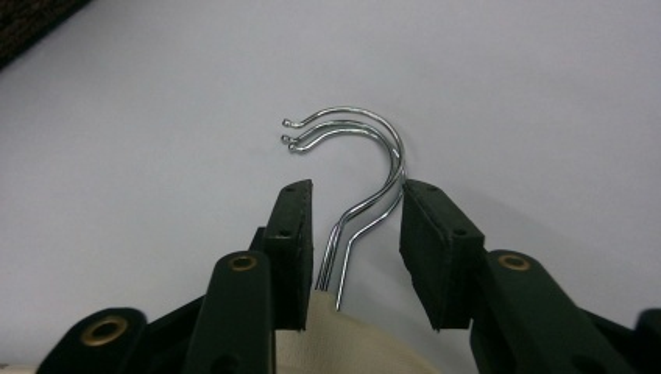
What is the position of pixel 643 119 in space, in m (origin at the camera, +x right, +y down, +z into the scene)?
(0.126, -0.027, 0.136)

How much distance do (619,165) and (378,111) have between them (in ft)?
0.317

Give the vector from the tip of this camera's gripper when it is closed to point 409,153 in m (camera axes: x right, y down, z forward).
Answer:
(0.025, -0.021, 0.031)

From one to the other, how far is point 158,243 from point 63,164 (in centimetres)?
7.3

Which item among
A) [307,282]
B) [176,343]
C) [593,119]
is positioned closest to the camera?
[176,343]

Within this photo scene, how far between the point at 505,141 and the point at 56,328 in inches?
7.64

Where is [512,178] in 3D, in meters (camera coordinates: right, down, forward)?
(0.072, -0.003, 0.133)

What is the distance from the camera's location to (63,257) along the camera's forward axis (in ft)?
0.471

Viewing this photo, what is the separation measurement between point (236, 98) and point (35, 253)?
0.111 meters

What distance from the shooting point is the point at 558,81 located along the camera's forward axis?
14.9cm

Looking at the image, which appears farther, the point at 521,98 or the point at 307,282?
the point at 521,98

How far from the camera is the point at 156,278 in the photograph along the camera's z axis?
5.30 inches

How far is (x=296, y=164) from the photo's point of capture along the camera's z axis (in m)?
0.148

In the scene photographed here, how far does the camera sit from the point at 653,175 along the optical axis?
126 millimetres

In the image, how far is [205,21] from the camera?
198mm

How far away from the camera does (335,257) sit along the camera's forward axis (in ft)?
0.422

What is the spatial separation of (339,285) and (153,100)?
0.445 feet

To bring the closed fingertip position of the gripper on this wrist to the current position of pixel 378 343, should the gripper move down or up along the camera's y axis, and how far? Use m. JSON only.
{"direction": "down", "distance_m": 0.036}

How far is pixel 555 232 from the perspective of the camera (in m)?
0.122

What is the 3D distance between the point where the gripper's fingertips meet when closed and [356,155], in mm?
40

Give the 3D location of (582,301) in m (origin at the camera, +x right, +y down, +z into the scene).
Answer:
(0.084, 0.038, 0.112)

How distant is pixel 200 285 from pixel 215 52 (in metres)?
0.125

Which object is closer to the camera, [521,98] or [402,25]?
[521,98]

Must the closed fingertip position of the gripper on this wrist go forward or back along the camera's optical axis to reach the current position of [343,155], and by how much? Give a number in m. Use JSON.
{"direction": "forward", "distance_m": 0.035}

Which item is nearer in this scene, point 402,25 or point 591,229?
point 591,229

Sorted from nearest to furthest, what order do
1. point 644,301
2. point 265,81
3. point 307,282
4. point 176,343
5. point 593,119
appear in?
point 176,343
point 307,282
point 644,301
point 593,119
point 265,81

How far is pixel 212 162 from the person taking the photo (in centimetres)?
15.4
